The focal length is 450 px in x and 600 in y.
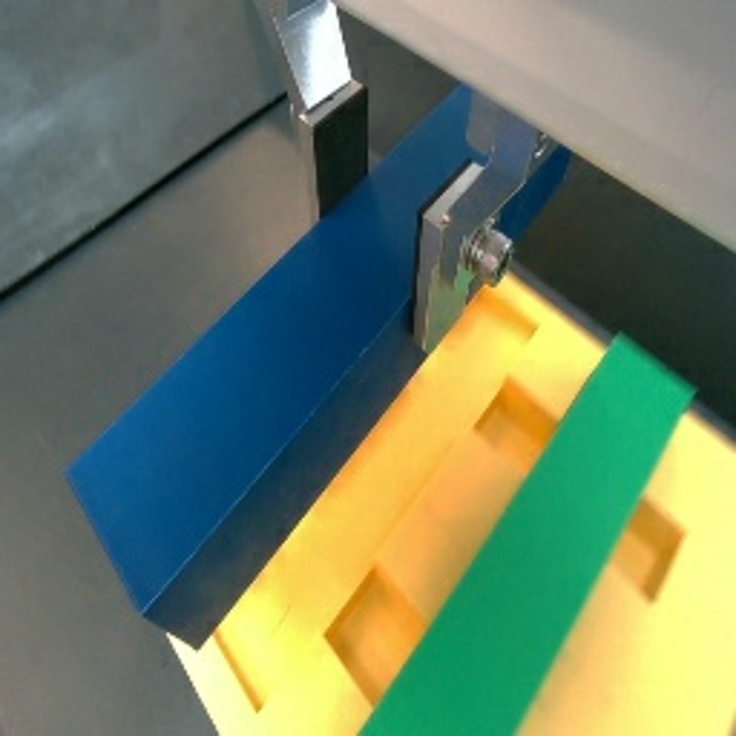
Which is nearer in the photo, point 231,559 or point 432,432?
point 231,559

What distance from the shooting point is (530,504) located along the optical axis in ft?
0.587

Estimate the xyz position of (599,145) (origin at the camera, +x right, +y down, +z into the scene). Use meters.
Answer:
(0.034, -0.024, 0.063)

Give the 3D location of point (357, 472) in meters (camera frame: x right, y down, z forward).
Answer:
(-0.001, 0.040, 0.230)

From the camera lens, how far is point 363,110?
0.499ft

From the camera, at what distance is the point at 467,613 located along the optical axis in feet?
0.528

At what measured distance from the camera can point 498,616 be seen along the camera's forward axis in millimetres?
160

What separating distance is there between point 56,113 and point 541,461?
0.415 metres

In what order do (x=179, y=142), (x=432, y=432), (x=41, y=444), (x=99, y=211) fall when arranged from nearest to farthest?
(x=432, y=432) < (x=41, y=444) < (x=99, y=211) < (x=179, y=142)

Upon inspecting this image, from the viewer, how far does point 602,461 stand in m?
0.186

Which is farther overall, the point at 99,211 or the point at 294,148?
the point at 294,148

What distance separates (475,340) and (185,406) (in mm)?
181

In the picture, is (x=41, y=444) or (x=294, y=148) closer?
(x=41, y=444)

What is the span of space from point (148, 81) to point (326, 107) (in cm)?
33.5

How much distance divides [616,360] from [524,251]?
14.0cm

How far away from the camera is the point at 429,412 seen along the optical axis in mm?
244

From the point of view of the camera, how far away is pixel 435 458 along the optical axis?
0.232 m

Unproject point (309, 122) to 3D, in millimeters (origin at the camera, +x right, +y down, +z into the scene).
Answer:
(-16, -58, 140)

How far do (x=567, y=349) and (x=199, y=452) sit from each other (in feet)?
0.666

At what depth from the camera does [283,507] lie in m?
0.136

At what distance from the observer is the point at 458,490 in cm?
21.2

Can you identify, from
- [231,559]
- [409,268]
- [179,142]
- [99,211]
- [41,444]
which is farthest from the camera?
[179,142]

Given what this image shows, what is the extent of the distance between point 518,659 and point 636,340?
21.3 cm
